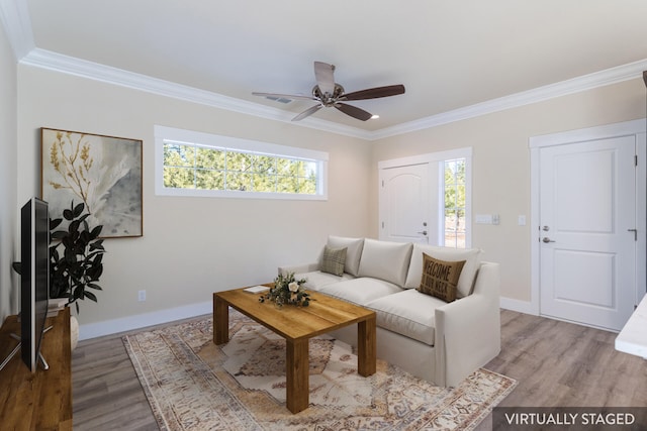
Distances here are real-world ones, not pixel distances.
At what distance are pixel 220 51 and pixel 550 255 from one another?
411 cm

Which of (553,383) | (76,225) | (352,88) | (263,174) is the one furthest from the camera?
(263,174)

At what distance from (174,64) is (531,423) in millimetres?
3956

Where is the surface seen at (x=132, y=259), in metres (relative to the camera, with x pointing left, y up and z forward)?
(2.01, -0.47, 3.30)

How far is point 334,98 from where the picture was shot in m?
3.09

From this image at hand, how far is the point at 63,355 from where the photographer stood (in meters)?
1.55

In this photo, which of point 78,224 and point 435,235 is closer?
point 78,224

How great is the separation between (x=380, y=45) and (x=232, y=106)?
2098mm

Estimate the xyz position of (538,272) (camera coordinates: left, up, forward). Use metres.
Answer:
(-2.54, -0.67, 3.70)

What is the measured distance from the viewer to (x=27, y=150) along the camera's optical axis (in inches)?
109

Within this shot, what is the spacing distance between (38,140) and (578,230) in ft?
17.9

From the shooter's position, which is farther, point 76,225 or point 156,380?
point 76,225

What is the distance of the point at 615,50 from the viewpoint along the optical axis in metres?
2.78

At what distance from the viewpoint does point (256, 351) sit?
2.73m

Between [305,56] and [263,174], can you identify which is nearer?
[305,56]

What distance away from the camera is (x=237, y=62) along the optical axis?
2982mm

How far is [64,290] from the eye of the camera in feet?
8.56

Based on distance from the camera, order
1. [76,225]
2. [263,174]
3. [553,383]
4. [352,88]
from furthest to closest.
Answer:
1. [263,174]
2. [352,88]
3. [76,225]
4. [553,383]

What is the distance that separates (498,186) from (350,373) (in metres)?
3.07

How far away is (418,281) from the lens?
3049 mm

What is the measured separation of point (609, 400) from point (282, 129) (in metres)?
4.23

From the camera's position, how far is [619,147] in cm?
316

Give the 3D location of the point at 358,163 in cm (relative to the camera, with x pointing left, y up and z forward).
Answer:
(-61, 92, 548)
